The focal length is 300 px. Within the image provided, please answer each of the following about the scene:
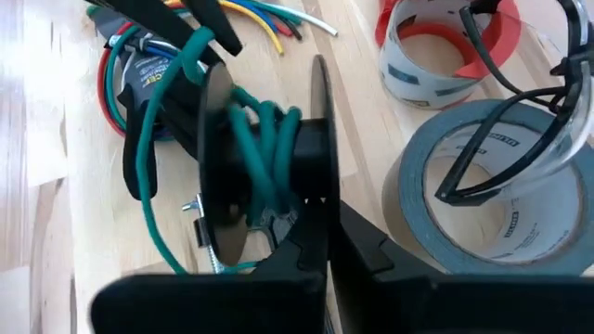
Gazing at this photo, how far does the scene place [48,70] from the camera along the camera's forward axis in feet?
1.062

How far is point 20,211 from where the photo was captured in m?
0.286

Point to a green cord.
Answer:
(264, 139)

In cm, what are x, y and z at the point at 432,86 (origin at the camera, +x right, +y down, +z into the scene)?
(9.9, -5.7, 21.7)

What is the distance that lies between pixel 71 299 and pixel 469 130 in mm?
335

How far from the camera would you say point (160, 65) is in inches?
11.02

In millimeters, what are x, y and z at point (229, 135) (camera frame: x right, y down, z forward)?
(-24, -10, 108)

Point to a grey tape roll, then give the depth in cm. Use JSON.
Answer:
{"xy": [419, 222], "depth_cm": 16.3}

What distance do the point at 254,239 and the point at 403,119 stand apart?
0.524 feet

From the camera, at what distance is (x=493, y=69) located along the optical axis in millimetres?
182

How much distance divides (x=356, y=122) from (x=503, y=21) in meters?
0.121

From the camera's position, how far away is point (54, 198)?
28.5 cm

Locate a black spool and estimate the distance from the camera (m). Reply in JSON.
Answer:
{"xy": [317, 160], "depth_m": 0.104}

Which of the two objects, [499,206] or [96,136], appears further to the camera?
[96,136]

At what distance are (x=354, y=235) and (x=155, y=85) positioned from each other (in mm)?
251

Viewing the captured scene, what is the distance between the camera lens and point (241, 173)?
0.353 ft

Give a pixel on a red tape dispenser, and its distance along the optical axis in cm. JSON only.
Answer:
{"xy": [445, 46], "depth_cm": 26.3}

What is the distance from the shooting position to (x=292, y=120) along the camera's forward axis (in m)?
0.109

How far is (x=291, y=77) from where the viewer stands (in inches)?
10.96

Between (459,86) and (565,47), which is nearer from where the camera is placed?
(459,86)

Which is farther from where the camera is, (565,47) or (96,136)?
(96,136)
